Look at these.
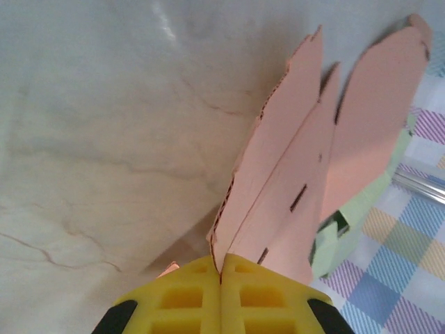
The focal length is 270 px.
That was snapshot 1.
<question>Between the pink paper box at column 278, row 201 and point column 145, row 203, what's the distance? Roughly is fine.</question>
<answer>~70 mm</answer>
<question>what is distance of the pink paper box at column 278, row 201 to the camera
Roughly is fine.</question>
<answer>~136 mm</answer>
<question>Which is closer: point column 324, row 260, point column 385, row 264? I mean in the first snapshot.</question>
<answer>point column 324, row 260</answer>
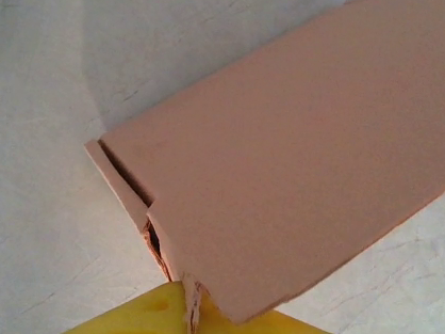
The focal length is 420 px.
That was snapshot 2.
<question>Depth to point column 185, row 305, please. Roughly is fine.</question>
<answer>~80 mm</answer>
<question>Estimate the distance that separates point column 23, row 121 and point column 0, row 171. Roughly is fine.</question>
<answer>~25 mm</answer>
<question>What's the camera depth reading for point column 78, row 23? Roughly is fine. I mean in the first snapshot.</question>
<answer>~53 mm</answer>
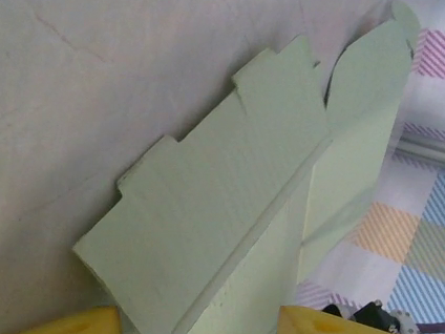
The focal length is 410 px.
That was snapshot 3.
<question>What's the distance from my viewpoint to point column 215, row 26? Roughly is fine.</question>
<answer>~101 mm</answer>
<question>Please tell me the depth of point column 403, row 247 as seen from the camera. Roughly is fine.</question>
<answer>~691 mm</answer>
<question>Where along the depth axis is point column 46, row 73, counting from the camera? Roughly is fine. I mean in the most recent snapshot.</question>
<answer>~63 mm</answer>
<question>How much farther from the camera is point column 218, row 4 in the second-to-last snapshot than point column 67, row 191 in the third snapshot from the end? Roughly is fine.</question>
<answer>138 mm</answer>
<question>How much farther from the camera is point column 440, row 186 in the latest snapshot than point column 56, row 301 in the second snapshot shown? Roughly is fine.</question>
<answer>528 mm</answer>
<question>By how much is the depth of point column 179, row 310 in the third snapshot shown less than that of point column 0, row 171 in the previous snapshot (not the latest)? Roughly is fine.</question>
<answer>68 mm</answer>
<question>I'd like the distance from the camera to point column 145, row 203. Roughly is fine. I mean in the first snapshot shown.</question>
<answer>~91 mm</answer>
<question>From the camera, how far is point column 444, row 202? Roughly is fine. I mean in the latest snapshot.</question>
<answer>~710 mm</answer>
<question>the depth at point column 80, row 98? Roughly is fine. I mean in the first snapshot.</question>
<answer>~60 mm</answer>
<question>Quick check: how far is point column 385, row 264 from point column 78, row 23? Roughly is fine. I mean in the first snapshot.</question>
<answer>~835 mm</answer>
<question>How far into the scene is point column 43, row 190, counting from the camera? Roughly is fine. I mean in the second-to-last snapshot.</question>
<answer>~189 mm</answer>
